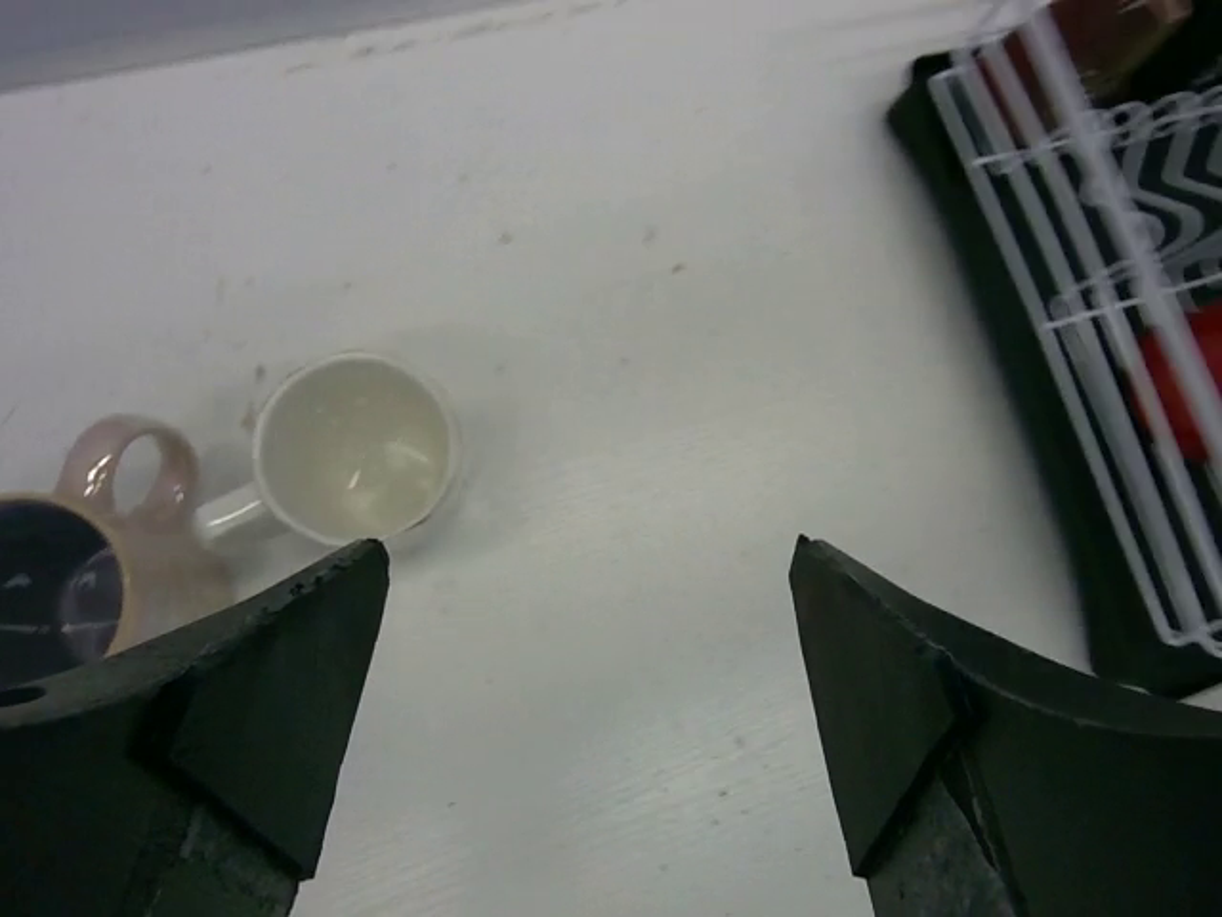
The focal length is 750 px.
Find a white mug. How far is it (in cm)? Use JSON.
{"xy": [354, 453], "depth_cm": 34.2}
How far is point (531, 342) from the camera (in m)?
0.448
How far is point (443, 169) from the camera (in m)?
0.460
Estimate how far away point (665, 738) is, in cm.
41.8
